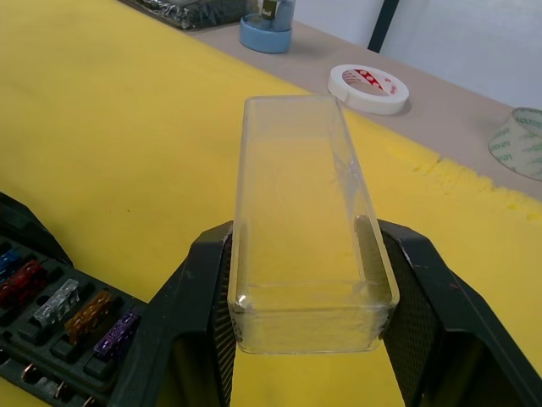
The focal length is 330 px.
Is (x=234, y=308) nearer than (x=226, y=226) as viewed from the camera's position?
Yes

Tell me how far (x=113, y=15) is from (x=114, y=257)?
1.272ft

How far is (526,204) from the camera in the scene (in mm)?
274

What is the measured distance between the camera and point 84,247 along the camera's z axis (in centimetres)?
18.1

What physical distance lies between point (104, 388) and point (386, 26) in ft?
3.068

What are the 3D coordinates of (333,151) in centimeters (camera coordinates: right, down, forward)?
(2.0, -1.8, 11.8)

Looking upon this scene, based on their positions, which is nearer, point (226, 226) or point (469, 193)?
point (226, 226)

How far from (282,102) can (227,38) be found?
1.330 feet

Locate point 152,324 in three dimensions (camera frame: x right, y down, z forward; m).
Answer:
(-0.022, 0.022, 0.058)

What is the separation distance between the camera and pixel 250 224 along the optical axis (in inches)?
3.55

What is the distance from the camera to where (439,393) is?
0.063m

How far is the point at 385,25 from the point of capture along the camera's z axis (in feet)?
2.706

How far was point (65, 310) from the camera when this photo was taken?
5.38 inches

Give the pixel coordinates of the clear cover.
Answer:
[301,194]

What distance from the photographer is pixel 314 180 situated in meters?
0.106

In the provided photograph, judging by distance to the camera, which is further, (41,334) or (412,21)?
(412,21)

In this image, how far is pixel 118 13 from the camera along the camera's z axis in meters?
0.433

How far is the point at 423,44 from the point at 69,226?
86.9 cm
